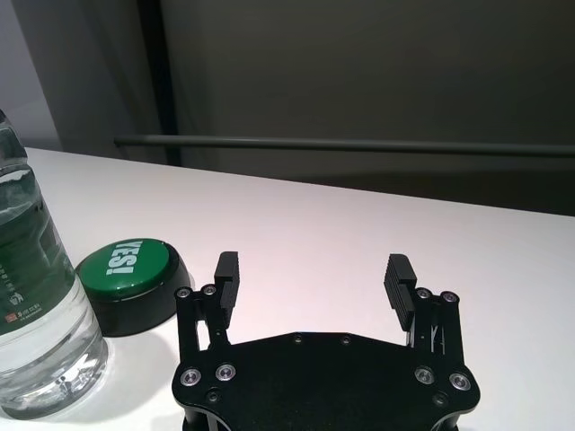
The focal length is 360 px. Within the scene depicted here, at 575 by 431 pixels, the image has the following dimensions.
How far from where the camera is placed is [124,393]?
0.680ft

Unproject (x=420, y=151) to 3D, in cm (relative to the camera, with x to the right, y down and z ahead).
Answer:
(25.8, -13.5, 69.9)

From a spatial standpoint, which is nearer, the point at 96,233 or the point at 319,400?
the point at 319,400

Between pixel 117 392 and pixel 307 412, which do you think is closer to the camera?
pixel 307 412

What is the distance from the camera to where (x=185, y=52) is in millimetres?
876

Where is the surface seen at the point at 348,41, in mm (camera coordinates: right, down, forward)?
(131, -397, 785)

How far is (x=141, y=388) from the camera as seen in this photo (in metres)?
0.21

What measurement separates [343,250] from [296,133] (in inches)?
25.01

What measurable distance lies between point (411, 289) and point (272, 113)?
32.09 inches

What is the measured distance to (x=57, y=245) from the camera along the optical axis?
0.17 meters

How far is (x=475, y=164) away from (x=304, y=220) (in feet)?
2.12

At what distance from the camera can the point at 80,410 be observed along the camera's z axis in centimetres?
19.8

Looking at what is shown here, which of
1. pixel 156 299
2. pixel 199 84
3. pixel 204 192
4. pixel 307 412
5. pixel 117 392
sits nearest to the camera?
pixel 307 412

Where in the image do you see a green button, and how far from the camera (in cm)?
(128, 283), 23.8 cm

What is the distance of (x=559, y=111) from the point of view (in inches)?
30.14

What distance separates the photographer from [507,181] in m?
0.85

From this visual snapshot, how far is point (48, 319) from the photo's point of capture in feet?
0.56

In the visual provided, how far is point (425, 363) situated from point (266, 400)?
0.05m
